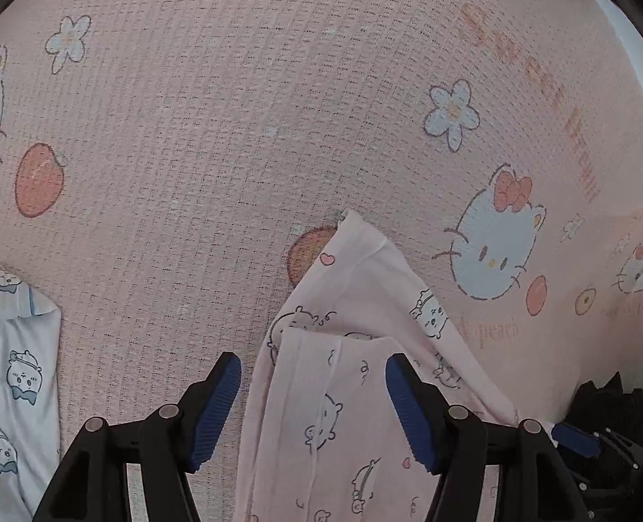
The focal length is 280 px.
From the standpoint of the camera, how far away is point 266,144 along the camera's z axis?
0.517 feet

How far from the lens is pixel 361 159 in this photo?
16.3 centimetres

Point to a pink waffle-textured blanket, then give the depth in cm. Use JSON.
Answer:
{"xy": [209, 158], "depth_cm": 15.8}

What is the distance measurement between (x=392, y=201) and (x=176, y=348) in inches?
6.49

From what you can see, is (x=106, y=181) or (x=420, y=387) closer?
(x=420, y=387)

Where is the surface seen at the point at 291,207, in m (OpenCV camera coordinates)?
(-0.019, -0.035, 0.174)

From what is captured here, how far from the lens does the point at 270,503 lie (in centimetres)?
11.1

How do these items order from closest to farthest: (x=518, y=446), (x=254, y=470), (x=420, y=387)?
1. (x=518, y=446)
2. (x=420, y=387)
3. (x=254, y=470)

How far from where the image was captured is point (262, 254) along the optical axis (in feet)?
0.579

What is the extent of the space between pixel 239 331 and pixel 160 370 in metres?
0.055

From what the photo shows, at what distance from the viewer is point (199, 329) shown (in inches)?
5.91

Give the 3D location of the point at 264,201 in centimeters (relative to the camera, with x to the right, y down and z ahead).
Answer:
(-3.6, -3.8, 17.1)

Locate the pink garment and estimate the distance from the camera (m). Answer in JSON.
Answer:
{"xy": [338, 408], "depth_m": 0.155}

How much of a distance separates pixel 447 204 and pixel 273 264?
0.131 meters

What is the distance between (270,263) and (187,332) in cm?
6.9

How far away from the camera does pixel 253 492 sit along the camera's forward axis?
0.371ft

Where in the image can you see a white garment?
(8, 381)

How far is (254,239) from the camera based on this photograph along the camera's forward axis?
175 millimetres

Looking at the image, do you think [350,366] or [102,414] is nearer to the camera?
[102,414]

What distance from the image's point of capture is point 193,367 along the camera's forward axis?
5.43 inches
